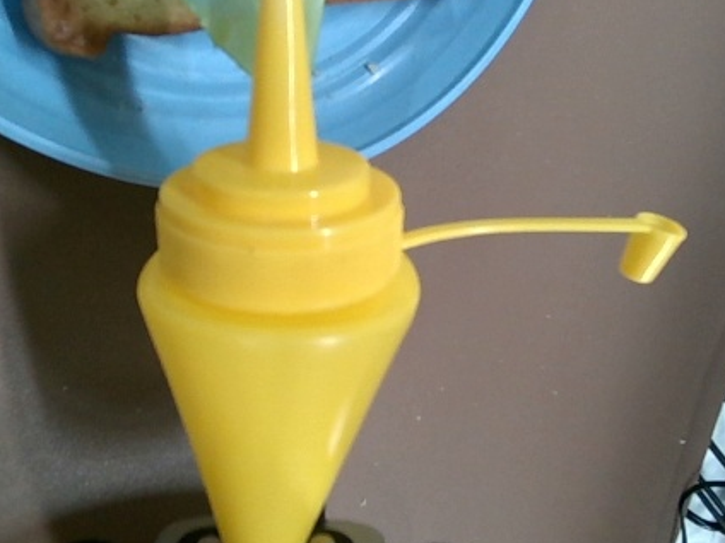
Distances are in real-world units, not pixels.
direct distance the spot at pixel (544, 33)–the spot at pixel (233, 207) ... 18.6 centimeters
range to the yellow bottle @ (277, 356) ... 8.9 centimeters
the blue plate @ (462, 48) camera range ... 18.9 centimeters
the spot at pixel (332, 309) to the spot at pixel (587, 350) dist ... 26.7 centimeters
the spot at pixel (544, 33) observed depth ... 23.8 centimeters
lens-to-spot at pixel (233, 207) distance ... 9.0 centimeters
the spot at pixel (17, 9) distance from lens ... 13.3 centimeters
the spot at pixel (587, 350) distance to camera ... 33.2 centimeters
